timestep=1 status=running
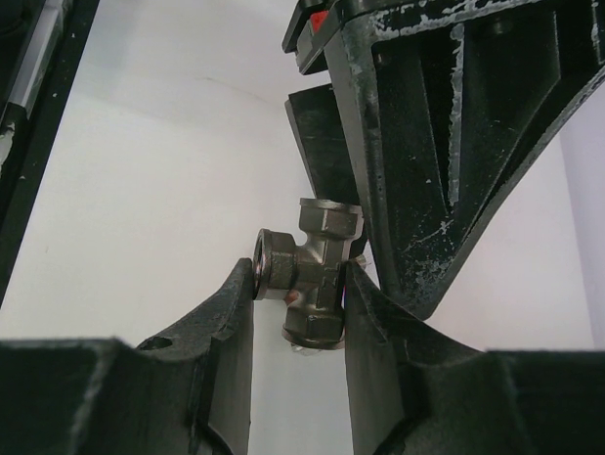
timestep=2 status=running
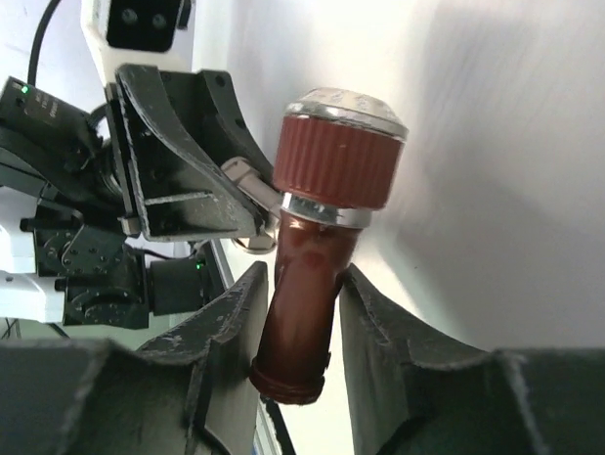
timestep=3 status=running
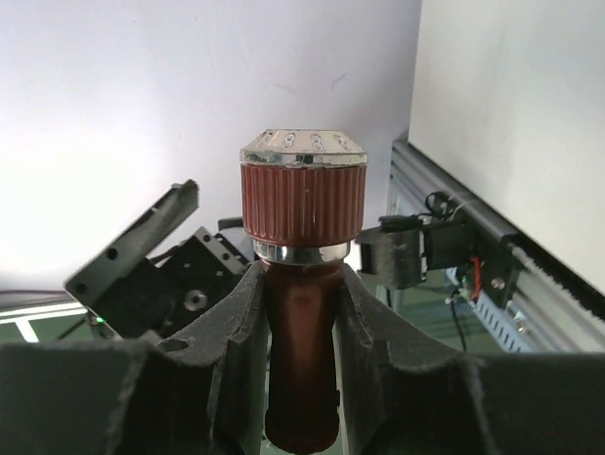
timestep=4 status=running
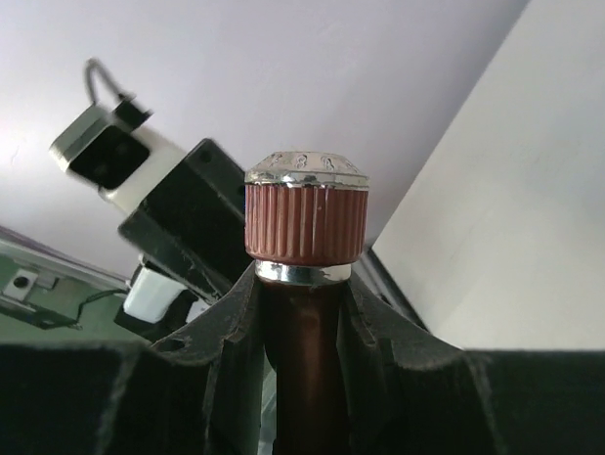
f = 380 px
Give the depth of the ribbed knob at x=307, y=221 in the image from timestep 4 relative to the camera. From where the picture was taken, the ribbed knob at x=307, y=221 in the image from timestep 4 is about 10.9 centimetres away.
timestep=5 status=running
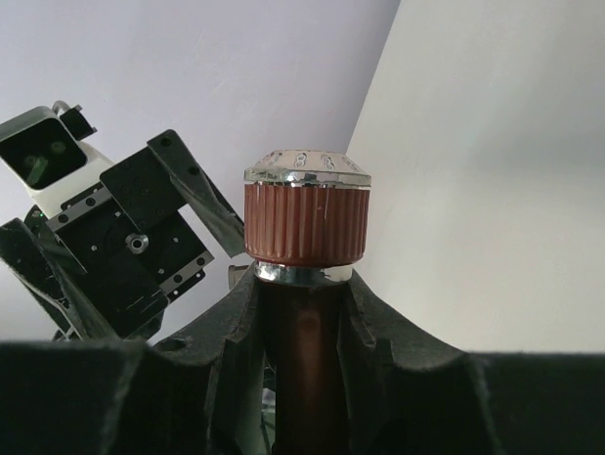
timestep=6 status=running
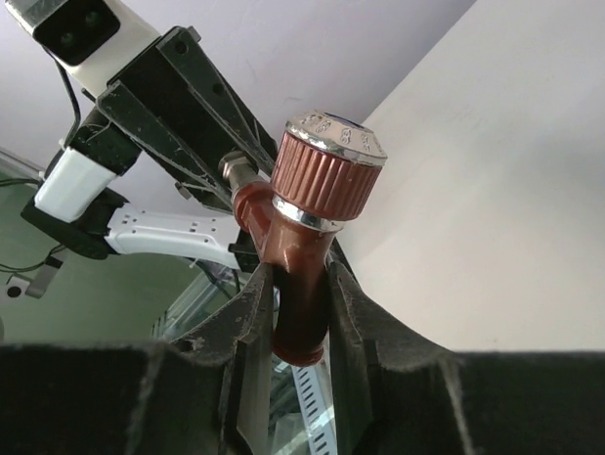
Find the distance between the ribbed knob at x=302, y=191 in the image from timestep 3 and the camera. The ribbed knob at x=302, y=191 in the image from timestep 3 is at a depth of 10.6 centimetres.
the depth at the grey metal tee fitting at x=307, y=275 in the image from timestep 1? In camera coordinates, the grey metal tee fitting at x=307, y=275 in the image from timestep 1 has a depth of 13.5 centimetres.
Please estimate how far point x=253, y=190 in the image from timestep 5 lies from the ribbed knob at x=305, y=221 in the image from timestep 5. The straight-line distance between point x=253, y=190 in the image from timestep 5 and the ribbed knob at x=305, y=221 in the image from timestep 5 is 1.9 centimetres.
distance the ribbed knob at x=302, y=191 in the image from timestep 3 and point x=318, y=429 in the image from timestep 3 Taking depth into account, the ribbed knob at x=302, y=191 in the image from timestep 3 and point x=318, y=429 in the image from timestep 3 are 6.9 centimetres apart.
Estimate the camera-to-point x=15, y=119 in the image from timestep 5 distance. Relative to the camera, point x=15, y=119 in the image from timestep 5 sits at a depth of 25.5 centimetres.
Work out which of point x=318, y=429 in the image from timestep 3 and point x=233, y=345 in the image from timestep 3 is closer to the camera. In the depth comparison of point x=318, y=429 in the image from timestep 3 and point x=233, y=345 in the image from timestep 3, the closer one is point x=233, y=345 in the image from timestep 3.
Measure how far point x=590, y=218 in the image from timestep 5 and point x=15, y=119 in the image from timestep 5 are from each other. Point x=590, y=218 in the image from timestep 5 and point x=15, y=119 in the image from timestep 5 sit about 43.7 centimetres from each other.
